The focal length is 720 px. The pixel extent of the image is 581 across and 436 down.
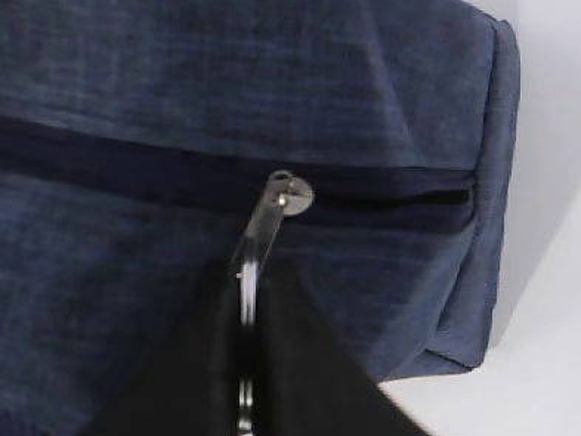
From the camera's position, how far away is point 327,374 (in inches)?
3.35

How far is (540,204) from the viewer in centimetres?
28.2

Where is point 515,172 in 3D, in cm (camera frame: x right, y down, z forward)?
(8.6, -1.8, 28.6)

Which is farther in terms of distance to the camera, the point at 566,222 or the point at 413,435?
the point at 566,222

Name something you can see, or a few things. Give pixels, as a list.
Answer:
- slider (289, 189)

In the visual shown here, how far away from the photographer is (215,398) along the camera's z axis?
8.0cm

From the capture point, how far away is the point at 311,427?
2.94 inches

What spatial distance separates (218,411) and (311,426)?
11mm

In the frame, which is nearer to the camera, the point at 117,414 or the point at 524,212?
the point at 117,414

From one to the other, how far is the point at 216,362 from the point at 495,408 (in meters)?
0.23

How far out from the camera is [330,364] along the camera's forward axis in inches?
3.45

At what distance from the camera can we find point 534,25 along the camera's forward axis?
0.928 ft

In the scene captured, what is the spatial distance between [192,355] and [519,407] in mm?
226

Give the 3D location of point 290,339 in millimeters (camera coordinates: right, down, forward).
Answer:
(0, 15, 92)

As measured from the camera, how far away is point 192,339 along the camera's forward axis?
0.09 meters

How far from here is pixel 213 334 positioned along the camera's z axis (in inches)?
3.63

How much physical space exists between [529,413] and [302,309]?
21.1cm

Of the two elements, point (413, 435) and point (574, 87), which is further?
point (574, 87)
